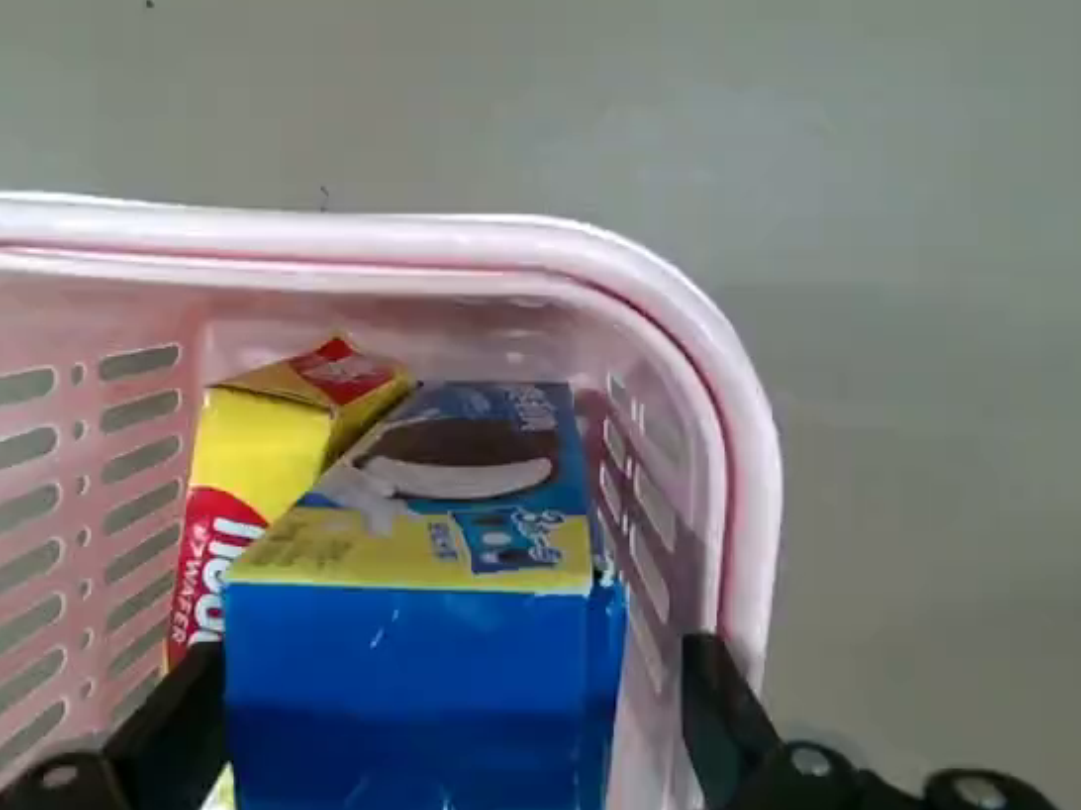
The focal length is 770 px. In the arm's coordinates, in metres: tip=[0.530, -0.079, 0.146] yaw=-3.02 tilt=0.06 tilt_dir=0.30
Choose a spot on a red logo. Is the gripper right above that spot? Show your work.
Red logo: pixel (210, 537)
Spot straight below the gripper: (463, 644)
Gap right in the picture ≈ -0.075 m
Gap up in the picture ≈ 0.004 m
Picture right, in the arm's axes = (cos(yaw), sin(yaw)) = (cos(-3.02), sin(-3.02)) = (-0.993, -0.121)
Picture up, in the arm's axes = (-sin(yaw), cos(yaw)) = (0.121, -0.993)
Move = gap right * picture right + gap up * picture up = -0.075 * (-0.993, -0.121) + 0.004 * (0.121, -0.993) = (0.075, 0.005) m
New position = tip + move = (0.530, -0.079) + (0.075, 0.005) = (0.605, -0.074) m
Distance to move = sqrt(0.075^2 + 0.005^2) = 0.075 m
Lined up (within 0.02 m)? 0.075 >= 0.02, so no
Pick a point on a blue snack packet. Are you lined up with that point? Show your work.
Blue snack packet: pixel (432, 672)
Spot straight below the gripper: (463, 644)
Gap right in the picture ≈ -0.001 m
Gap up in the picture ≈ 0.012 m (measured in the arm's xy plane; from this camera angle, the point appears below the landing spot)
Picture right, in the arm's axes = (cos(yaw), sin(yaw)) = (cos(-3.02), sin(-3.02)) = (-0.993, -0.121)
Picture up, in the arm's axes = (-sin(yaw), cos(yaw)) = (0.121, -0.993)
Move = gap right * picture right + gap up * picture up = -0.001 * (-0.993, -0.121) + 0.012 * (0.121, -0.993) = (0.002, -0.012) m
New position = tip + move = (0.530, -0.079) + (0.002, -0.012) = (0.532, -0.091) m
Distance to move = sqrt(0.002^2 + (-0.012)^2) = 0.012 m
Lined up (within 0.02 m)? 0.012 < 0.02, so yes
